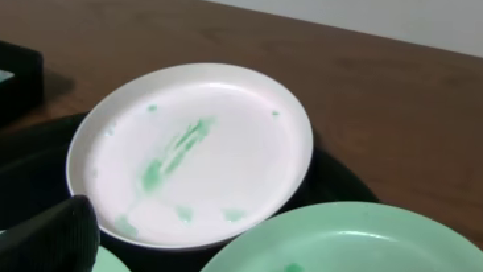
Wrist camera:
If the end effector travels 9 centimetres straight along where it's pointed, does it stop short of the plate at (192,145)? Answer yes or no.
yes

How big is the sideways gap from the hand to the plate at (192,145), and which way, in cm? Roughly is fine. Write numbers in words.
nine centimetres to the left

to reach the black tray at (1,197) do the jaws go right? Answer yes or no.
no

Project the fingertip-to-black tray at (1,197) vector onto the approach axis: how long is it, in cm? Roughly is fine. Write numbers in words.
seventeen centimetres

